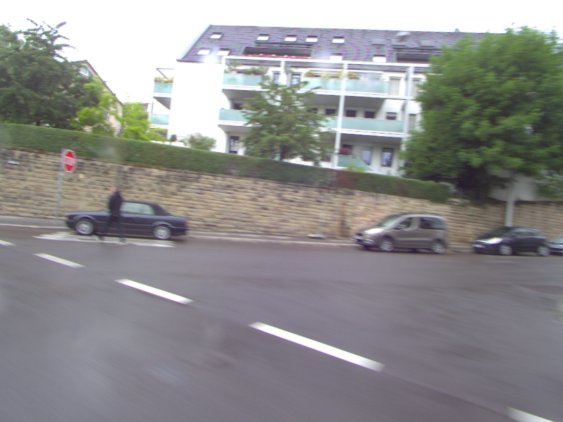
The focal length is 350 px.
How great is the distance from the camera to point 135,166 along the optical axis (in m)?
17.2

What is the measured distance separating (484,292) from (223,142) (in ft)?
89.6

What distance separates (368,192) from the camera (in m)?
20.6

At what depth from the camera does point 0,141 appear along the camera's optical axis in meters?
16.7

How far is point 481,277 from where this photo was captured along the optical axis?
10.6 metres

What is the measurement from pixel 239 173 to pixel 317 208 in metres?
4.71

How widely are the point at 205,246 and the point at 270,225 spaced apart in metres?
6.96

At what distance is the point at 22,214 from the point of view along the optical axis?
51.7ft

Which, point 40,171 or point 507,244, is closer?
point 40,171

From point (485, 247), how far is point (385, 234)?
6.32 meters

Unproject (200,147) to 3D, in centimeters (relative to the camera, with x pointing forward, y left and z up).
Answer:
(1950, 454, 343)

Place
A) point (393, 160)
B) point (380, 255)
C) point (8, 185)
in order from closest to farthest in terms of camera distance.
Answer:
1. point (380, 255)
2. point (8, 185)
3. point (393, 160)

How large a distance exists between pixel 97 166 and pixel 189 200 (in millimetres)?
4529

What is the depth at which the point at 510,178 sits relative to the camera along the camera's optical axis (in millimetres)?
25439

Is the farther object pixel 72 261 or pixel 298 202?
pixel 298 202

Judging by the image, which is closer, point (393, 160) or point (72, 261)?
point (72, 261)

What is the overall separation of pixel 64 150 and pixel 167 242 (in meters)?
6.09

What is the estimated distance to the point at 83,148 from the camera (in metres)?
16.8

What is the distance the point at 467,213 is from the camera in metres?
22.3

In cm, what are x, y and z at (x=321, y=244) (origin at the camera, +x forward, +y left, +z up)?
(1653, -189, -153)

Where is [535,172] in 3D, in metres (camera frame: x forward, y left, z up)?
(21.66, -15.71, 2.26)

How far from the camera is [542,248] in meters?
17.9

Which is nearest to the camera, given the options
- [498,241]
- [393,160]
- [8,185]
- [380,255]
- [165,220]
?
[165,220]
